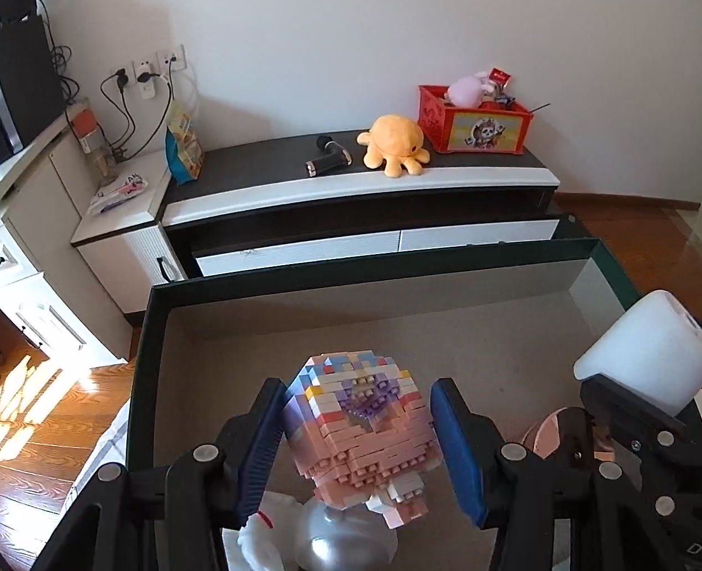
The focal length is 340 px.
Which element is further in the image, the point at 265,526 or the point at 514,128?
the point at 514,128

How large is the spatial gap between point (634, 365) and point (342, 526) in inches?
4.99

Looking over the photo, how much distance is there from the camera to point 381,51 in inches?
35.30

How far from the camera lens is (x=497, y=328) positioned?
0.209 m

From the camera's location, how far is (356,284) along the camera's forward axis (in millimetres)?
185

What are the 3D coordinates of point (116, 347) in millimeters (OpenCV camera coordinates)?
(-772, 196, 920)

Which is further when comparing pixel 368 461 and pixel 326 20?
pixel 326 20

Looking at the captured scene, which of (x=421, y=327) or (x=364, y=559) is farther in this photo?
(x=421, y=327)

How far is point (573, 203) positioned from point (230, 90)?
1.693 m

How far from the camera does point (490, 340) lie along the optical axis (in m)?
0.204

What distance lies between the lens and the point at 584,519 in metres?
0.052

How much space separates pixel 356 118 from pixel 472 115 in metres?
0.392

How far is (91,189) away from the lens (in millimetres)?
819

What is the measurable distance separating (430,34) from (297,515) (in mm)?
1203

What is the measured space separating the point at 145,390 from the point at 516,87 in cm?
140.4

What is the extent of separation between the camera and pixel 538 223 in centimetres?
101.7

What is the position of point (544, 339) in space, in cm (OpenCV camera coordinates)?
(13.1, 3.5, 20.3)

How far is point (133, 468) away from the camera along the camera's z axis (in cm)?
10.6

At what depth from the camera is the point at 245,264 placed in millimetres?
936

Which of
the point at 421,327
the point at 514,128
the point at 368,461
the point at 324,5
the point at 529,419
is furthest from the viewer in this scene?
the point at 514,128

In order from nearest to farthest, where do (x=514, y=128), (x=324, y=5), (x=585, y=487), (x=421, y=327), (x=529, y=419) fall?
(x=585, y=487) < (x=529, y=419) < (x=421, y=327) < (x=324, y=5) < (x=514, y=128)

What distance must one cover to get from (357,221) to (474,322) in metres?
0.748

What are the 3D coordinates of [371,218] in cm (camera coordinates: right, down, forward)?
(5.7, -18.5, 93.7)
